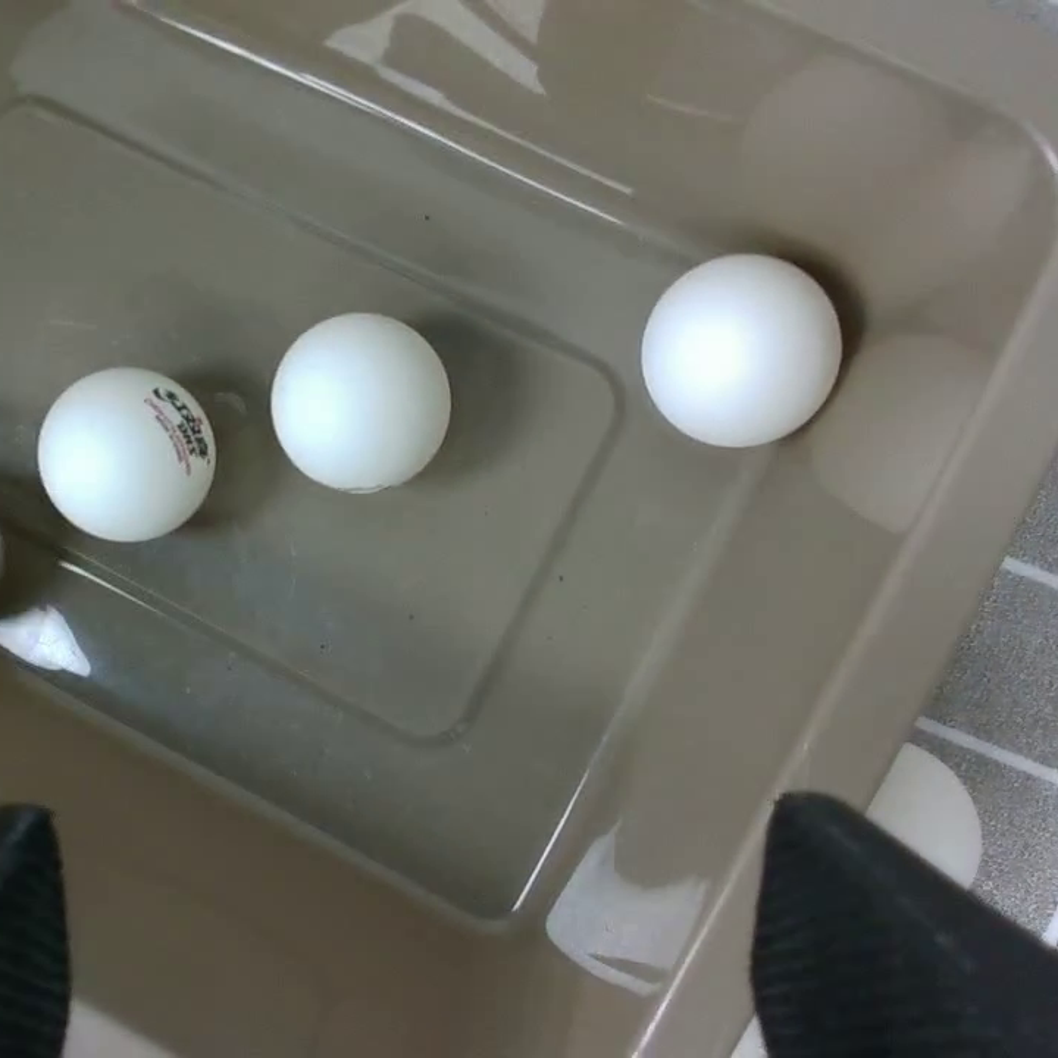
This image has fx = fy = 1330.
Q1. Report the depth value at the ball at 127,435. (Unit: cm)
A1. 29.6 cm.

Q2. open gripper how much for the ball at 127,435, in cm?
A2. 4.0 cm.

